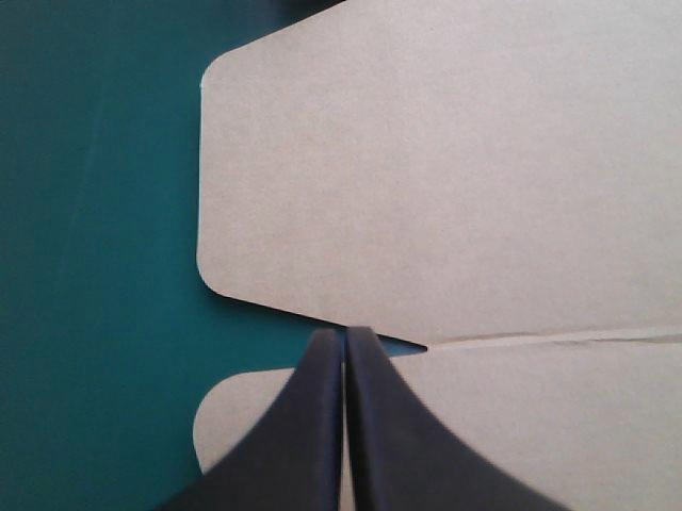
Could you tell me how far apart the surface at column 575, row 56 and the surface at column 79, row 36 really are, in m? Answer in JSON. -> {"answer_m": 0.252}
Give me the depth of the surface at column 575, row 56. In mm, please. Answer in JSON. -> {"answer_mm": 233}
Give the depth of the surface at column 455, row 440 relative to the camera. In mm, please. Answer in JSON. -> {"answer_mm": 74}
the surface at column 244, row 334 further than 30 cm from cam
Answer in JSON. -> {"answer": false}
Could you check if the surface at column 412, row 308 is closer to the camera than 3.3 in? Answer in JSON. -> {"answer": false}
